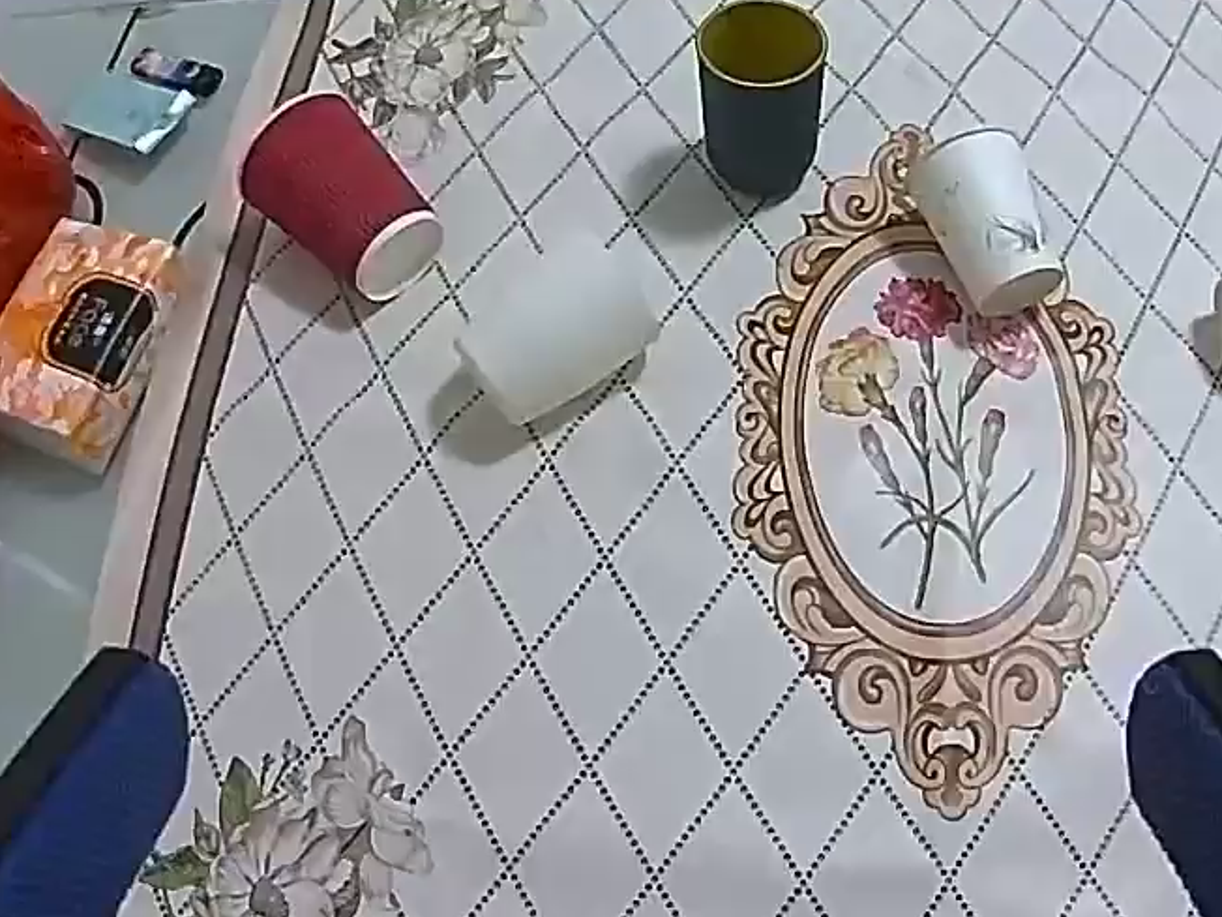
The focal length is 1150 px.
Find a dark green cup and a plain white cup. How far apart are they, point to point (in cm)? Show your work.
Dark green cup: pixel (760, 96), depth ≈ 62.7 cm
Plain white cup: pixel (559, 334), depth ≈ 59.5 cm
Difference across the image ≈ 16.9 cm
Depth difference = 62.7 - 59.5 = 3.2 cm
Straight-line distance = √(difference across the image² + depth difference²) = √(16.9² + 3.2²) = 17.2 cm
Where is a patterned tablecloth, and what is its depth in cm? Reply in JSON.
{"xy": [568, 659], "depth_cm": 56.0}
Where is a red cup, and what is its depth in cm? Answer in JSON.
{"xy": [338, 222], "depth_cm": 64.1}
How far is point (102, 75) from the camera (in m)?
0.809
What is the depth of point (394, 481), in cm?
62.0
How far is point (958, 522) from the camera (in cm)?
58.3
